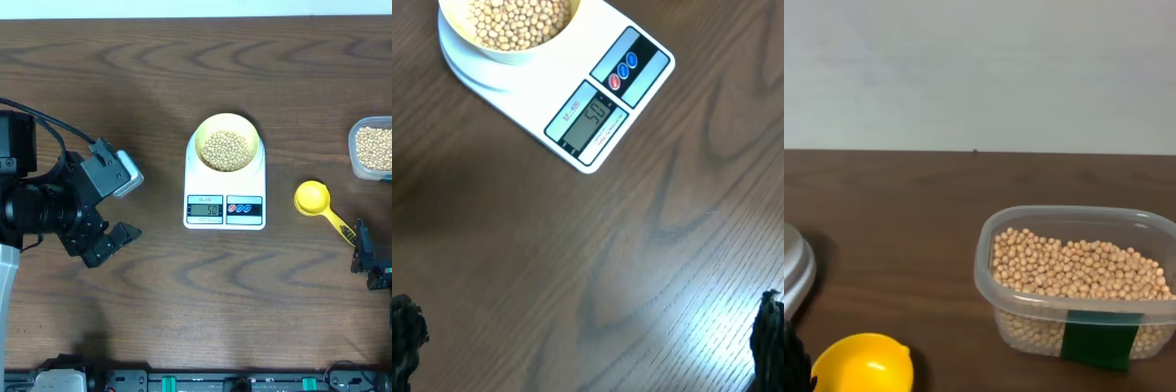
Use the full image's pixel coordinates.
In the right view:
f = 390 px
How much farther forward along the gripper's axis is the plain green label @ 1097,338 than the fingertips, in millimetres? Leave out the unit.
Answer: 124
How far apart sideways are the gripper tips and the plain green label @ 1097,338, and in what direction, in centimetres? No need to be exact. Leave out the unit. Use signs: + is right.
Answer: +7
